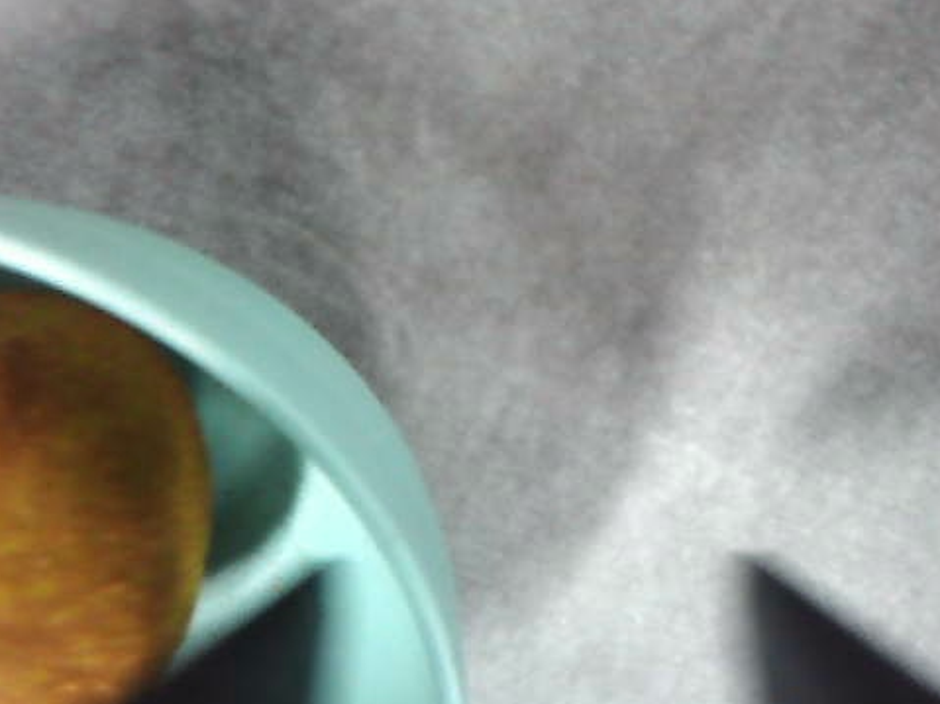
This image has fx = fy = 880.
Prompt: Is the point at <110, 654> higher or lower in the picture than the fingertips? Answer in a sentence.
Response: In the picture, the point at <110, 654> appears lower than the fingertips.

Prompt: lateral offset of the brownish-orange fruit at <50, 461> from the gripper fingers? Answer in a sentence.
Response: The left/right displacement of the brownish-orange fruit at <50, 461> relative to the tool tip is 0.06 m to the left.

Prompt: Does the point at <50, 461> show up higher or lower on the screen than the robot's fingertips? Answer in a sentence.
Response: The point at <50, 461> is higher in the shot.

